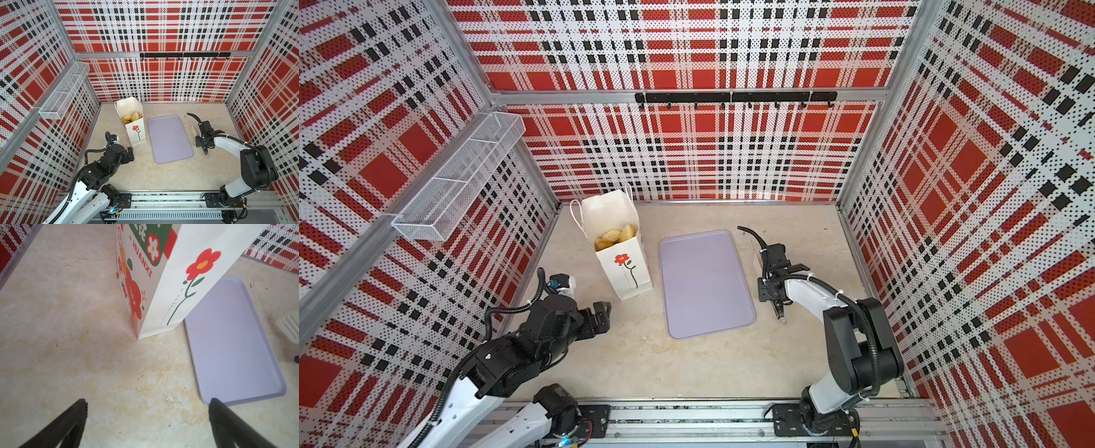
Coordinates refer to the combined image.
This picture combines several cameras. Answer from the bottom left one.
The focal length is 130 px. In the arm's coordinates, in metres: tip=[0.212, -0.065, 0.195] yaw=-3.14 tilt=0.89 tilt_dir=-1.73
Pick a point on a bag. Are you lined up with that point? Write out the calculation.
Bag: at (189, 291)
Spot straight below the gripper: (128, 397)
Error right in the picture ≈ 0.069 m
Error up in the picture ≈ 0.138 m
Picture right, in the arm's axes = (cos(yaw), sin(yaw)) = (cos(-3.14), sin(-3.14)) = (-1.000, -0.002)
Picture up, in the arm's axes = (-sin(yaw), cos(yaw)) = (0.002, -1.000)
Move = error right × picture right + error up × picture up = 0.069 × (-1.000, -0.002) + 0.138 × (0.002, -1.000) = (-0.069, -0.138) m
Target = tip + move = (0.212, -0.065) + (-0.069, -0.138) = (0.143, -0.203) m
Length of the move = √((-0.069)² + (-0.138)²) = 0.154 m
Lined up (within 0.02 m)? 0.154 ≥ 0.02, so no
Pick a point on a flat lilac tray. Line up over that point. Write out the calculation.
Flat lilac tray: at (233, 350)
Spot straight below the gripper: (128, 397)
Error right in the picture ≈ 0.287 m
Error up in the picture ≈ 0.111 m
Picture right, in the arm's axes = (cos(yaw), sin(yaw)) = (cos(-3.14), sin(-3.14)) = (-1.000, -0.002)
Picture up, in the arm's axes = (-sin(yaw), cos(yaw)) = (0.002, -1.000)
Move = error right × picture right + error up × picture up = 0.287 × (-1.000, -0.002) + 0.111 × (0.002, -1.000) = (-0.287, -0.112) m
Target = tip + move = (0.212, -0.065) + (-0.287, -0.112) = (-0.075, -0.177) m
Length of the move = √((-0.287)² + (-0.112)²) = 0.308 m
Lined up before moving (within 0.02 m)? 0.308 ≥ 0.02, so no
